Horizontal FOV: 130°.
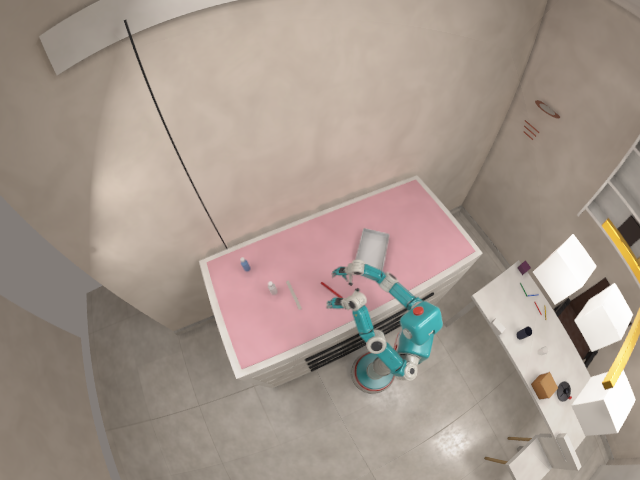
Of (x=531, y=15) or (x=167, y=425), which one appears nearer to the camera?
(x=531, y=15)

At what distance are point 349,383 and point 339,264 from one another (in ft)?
4.258

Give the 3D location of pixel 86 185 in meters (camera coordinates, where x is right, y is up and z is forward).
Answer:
(-1.121, 0.262, 1.006)

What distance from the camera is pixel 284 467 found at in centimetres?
189.7

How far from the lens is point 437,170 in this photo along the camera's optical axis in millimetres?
2367

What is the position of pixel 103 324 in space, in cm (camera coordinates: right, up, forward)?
(-260.7, -101.7, 257.8)

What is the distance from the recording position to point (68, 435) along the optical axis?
4.770 feet

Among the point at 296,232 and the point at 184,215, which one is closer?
the point at 184,215

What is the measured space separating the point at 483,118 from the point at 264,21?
6.658 ft

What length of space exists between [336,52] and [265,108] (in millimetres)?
433

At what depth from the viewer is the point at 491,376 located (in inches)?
88.35

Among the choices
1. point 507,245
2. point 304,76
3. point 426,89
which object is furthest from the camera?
point 507,245

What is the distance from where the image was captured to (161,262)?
66.43 inches

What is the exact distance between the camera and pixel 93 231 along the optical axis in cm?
121.2

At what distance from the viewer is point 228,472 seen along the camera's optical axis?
1842 millimetres

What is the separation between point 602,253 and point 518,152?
1270mm

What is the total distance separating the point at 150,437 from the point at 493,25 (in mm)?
4480

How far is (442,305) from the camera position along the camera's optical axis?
2.698 m

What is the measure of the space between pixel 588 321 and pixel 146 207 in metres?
2.072

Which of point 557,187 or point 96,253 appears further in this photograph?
point 557,187

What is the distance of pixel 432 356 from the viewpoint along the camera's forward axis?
7.937ft

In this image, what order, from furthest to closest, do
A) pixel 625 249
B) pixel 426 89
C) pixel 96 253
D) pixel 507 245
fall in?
1. pixel 507 245
2. pixel 426 89
3. pixel 96 253
4. pixel 625 249

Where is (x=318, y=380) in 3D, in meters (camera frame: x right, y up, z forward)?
(-0.014, -1.282, 2.349)
